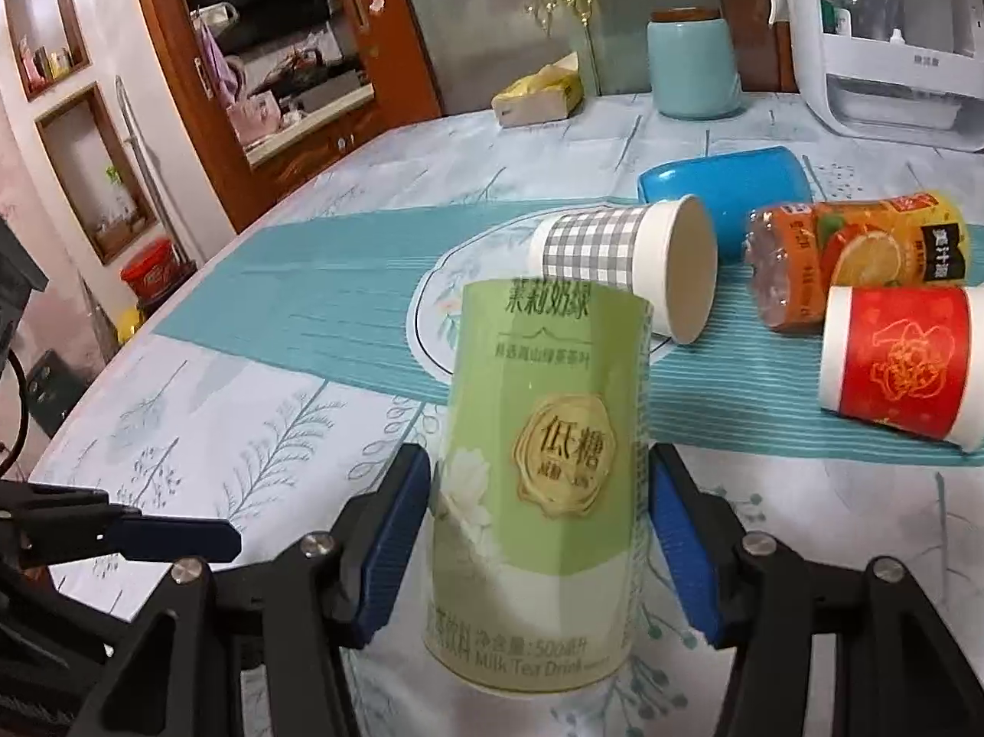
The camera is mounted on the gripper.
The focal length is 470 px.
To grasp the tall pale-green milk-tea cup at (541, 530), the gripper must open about 2.0 in.
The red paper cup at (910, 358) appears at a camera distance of 5.1 in.
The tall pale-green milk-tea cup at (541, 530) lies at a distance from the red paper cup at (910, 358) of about 5.7 in.
